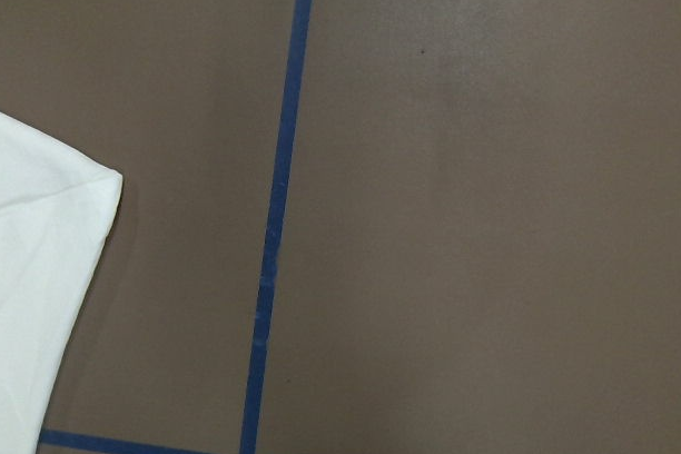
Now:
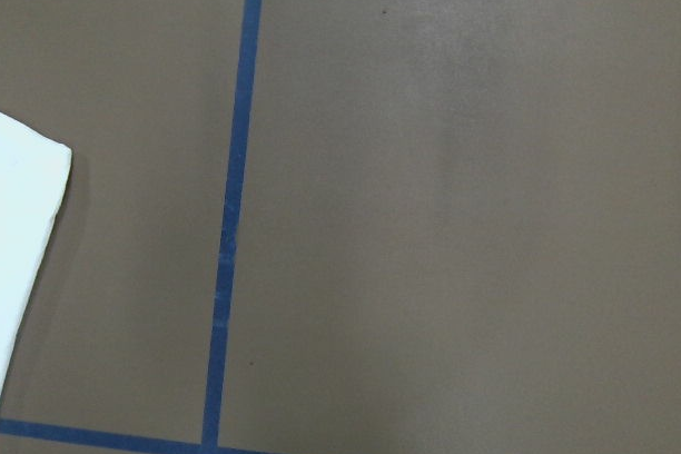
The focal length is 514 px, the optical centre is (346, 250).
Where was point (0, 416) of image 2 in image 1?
[46, 427]
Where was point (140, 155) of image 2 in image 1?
[188, 181]
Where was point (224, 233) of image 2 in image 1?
[265, 256]
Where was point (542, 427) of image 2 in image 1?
[565, 448]
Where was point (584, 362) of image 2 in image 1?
[606, 386]
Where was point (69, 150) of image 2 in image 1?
[120, 176]
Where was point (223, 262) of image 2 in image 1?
[263, 284]
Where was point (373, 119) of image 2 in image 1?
[409, 152]
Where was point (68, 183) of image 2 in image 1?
[118, 206]
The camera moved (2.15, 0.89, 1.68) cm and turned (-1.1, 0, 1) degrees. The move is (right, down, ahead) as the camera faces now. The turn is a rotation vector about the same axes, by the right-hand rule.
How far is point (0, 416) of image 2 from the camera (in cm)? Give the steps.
In image 1: (46, 427)
Lens distortion: small
With the camera's turn undone = (46, 427) rotated by (1.1, 0, -1) degrees = (51, 421)
Parallax in x = 51 − 0 = 51 px
Pixels from centre = 51 − 346 = -295 px
Depth = (focal length × move right − pixels from centre × move ahead) / parallax = (514 × 2.15 − (-295) × 1.68) / 51 = (1105.1 − (-495.6)) / 51 = 1600.7 / 51 = 31.4 cm
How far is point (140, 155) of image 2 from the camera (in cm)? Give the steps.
In image 1: (188, 181)
Lens distortion: small
With the camera's turn undone = (188, 181) rotated by (1.1, 0, -1) degrees = (186, 174)
Parallax in x = 186 − 140 = 46 px
Pixels from centre = 186 − 346 = -160 px
Depth = (focal length × move right − pixels from centre × move ahead) / parallax = (514 × 2.15 − (-160) × 1.68) / 46 = (1105.1 − (-268.8)) / 46 = 1373.9 / 46 = 29.9 cm
